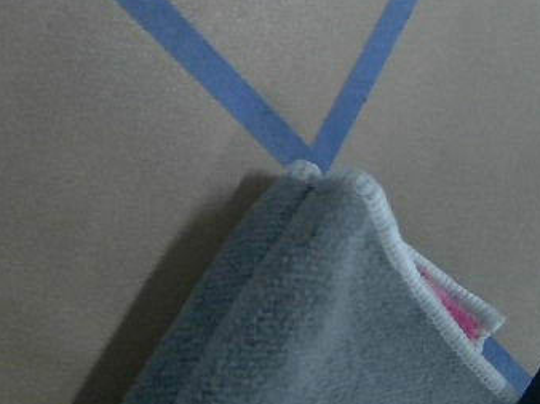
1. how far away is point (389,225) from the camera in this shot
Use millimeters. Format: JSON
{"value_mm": 200}
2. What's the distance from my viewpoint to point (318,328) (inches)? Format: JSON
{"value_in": 7.6}
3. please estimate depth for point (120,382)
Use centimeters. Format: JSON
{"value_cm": 17.9}
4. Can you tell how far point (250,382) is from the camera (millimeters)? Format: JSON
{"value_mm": 185}
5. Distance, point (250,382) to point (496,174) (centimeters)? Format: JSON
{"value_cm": 13.4}
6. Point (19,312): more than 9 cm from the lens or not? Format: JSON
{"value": true}
